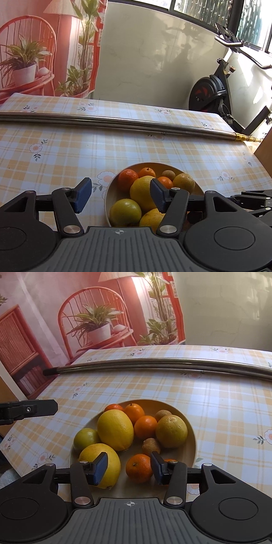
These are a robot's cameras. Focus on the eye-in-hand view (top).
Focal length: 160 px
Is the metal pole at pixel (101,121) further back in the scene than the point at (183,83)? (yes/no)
No
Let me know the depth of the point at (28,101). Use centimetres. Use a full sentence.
The depth of the point at (28,101) is 46.5 cm.
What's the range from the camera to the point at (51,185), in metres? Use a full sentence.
The point at (51,185) is at a depth of 0.261 m.
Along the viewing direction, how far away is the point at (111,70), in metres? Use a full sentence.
The range from the camera to the point at (111,70) is 1.385 m.
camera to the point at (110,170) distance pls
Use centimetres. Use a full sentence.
From the viewpoint of this photo, the point at (110,170) is 32.6 cm away.
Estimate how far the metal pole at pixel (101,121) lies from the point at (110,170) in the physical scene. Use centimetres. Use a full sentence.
The 3D distance between the point at (110,170) and the metal pole at pixel (101,121) comes to 14.9 cm.
